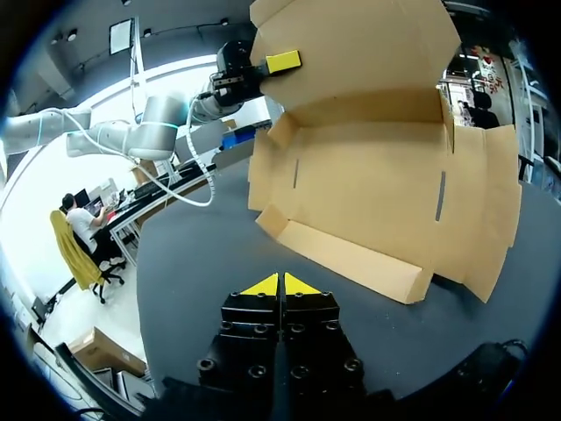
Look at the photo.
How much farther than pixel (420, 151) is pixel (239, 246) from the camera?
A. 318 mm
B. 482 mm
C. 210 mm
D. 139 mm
D
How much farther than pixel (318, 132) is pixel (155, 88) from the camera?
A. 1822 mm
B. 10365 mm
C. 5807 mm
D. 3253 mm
A
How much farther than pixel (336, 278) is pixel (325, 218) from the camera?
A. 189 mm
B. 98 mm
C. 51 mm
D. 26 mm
C
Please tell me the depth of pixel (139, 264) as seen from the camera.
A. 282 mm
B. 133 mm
A
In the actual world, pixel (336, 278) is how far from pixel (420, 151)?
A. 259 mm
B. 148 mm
B
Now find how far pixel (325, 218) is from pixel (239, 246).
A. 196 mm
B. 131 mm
B
